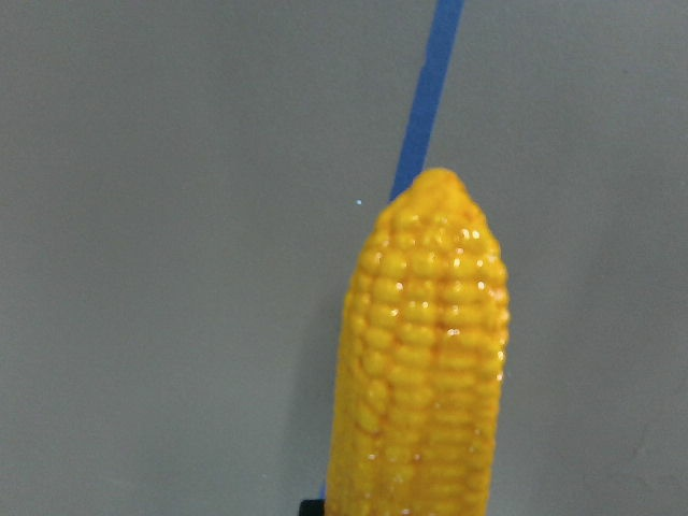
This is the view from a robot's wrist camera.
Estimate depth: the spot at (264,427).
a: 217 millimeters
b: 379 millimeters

a

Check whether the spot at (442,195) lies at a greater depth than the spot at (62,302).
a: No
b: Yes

a

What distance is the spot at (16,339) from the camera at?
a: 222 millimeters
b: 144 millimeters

a

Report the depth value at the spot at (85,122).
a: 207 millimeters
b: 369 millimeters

a

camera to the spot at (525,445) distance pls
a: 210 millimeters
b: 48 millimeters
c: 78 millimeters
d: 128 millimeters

a

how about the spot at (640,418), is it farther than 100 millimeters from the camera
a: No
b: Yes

b

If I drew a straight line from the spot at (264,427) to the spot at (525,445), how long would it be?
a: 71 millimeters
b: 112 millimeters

b

